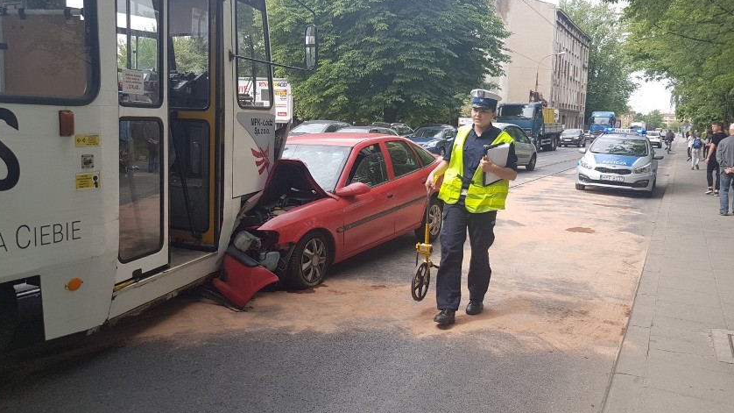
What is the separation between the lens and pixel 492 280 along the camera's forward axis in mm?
7125

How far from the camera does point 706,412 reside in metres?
3.86

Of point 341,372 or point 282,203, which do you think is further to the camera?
point 282,203

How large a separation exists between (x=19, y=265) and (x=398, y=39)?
25263 millimetres

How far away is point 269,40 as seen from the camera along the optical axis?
6259mm

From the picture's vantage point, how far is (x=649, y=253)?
864 cm

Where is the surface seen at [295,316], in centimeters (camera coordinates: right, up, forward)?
(-63, -98, 555)

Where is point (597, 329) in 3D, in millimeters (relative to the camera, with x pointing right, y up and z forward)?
(2035, -1081, 5510)

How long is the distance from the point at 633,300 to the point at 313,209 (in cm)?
340

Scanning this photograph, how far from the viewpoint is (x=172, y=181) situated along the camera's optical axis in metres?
5.54

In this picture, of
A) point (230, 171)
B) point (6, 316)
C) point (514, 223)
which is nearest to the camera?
point (6, 316)

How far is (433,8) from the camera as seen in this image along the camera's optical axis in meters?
28.0

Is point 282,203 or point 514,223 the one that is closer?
point 282,203

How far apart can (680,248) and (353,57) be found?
20.4m

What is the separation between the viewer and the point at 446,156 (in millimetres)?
5604

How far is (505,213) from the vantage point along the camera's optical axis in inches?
467

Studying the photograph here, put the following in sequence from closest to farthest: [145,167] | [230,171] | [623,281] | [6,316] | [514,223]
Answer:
[6,316]
[145,167]
[230,171]
[623,281]
[514,223]

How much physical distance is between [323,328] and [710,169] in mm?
14162

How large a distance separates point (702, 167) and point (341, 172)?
84.3ft

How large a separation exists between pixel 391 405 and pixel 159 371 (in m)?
1.65

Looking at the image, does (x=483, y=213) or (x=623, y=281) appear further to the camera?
(x=623, y=281)

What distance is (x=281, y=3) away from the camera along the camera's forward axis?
27427 millimetres

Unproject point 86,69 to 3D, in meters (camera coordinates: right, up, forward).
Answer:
(-1.75, 0.85, 3.88)
